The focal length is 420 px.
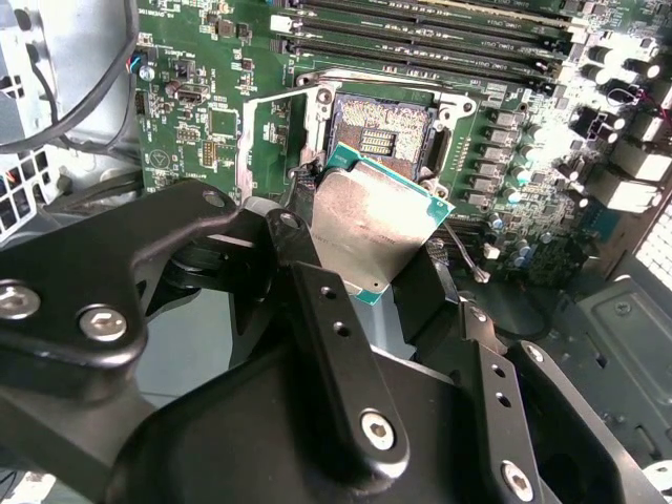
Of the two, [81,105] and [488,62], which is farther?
[488,62]

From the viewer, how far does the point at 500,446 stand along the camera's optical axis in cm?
7.1

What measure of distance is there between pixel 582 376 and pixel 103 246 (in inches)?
10.11

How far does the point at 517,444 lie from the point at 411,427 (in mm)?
19

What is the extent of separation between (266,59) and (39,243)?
0.184 meters

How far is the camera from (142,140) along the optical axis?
0.251 m

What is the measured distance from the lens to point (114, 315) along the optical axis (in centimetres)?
6.6

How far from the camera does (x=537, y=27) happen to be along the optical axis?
0.699ft

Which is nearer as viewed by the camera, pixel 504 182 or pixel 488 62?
pixel 488 62

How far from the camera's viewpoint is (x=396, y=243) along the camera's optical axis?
5.68 inches

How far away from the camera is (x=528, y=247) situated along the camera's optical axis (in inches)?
11.17

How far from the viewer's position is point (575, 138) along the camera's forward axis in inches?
9.78

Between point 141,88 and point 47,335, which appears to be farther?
point 141,88

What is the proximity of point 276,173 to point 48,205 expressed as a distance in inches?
6.01

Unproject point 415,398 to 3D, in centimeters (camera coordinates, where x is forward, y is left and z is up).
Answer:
(8.1, -1.6, -2.9)

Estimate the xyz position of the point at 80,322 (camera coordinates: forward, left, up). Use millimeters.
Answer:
(62, 39, -11)

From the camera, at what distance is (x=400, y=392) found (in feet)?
0.266

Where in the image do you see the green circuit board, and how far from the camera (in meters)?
(201, 126), 0.246 meters
